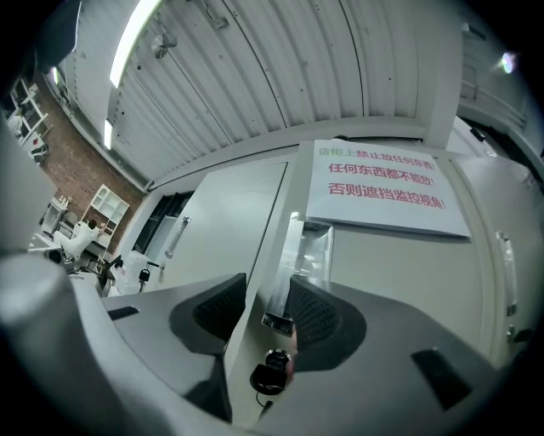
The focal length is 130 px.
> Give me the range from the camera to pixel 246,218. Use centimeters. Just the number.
20.6
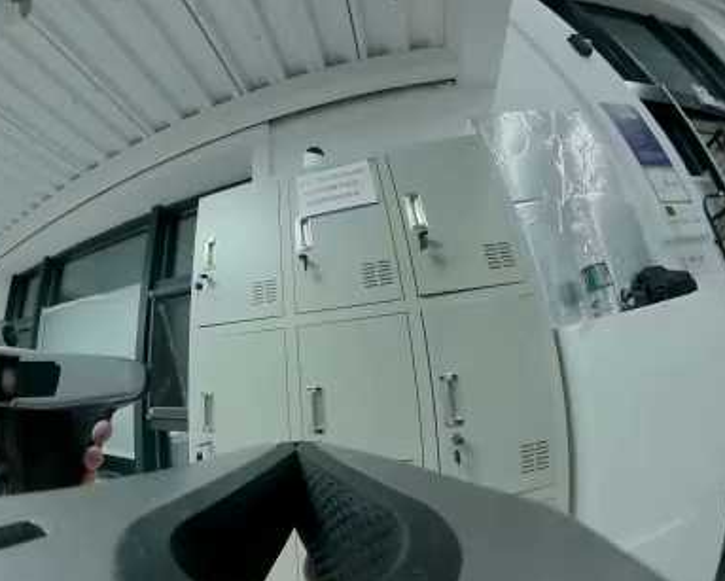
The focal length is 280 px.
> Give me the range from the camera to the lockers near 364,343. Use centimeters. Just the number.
63.9
